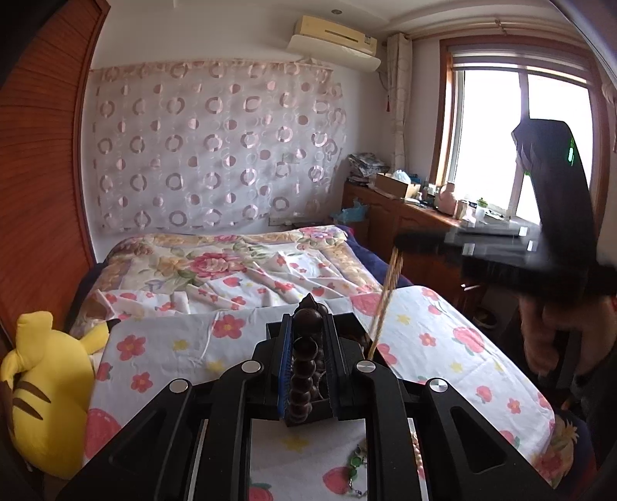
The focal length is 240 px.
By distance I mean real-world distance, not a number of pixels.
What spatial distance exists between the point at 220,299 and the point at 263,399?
0.79 m

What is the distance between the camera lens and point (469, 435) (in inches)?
1.71

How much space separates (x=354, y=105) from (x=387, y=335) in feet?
7.48

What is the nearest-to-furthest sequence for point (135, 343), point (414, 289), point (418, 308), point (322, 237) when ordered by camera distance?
1. point (135, 343)
2. point (418, 308)
3. point (414, 289)
4. point (322, 237)

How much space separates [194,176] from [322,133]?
46.60 inches

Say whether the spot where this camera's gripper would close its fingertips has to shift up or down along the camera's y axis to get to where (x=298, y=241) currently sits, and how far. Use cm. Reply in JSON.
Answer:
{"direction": "up", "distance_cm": 15.8}

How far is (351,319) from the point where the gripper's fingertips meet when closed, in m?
0.22

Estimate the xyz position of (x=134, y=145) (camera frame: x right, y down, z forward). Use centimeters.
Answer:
(-138.5, -93.0, 133.7)

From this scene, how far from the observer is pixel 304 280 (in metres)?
0.98

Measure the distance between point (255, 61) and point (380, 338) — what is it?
2.15 metres

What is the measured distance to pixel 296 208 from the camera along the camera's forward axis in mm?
2189

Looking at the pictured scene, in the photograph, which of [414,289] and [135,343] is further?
[414,289]

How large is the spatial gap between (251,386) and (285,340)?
30 millimetres

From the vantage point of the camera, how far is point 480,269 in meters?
0.10

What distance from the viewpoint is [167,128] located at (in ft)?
4.63

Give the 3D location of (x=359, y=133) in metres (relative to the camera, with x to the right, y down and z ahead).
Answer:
(0.510, -1.284, 2.081)

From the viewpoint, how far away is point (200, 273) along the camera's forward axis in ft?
3.15

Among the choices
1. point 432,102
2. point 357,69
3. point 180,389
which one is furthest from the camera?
point 357,69

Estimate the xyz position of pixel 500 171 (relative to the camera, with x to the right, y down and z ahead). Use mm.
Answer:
(1479, -696, 1271)

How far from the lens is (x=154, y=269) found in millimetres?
909

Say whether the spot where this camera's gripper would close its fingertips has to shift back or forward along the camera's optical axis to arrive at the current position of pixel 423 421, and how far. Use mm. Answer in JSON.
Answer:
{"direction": "back", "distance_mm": 72}

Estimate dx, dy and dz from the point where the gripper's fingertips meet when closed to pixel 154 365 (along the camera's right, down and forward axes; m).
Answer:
(-0.218, 0.112, 0.131)

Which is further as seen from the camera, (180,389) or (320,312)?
(320,312)

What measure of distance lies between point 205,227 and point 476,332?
6.689 ft

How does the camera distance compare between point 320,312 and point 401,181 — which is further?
point 401,181

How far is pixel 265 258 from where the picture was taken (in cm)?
113.9

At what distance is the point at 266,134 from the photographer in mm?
1770
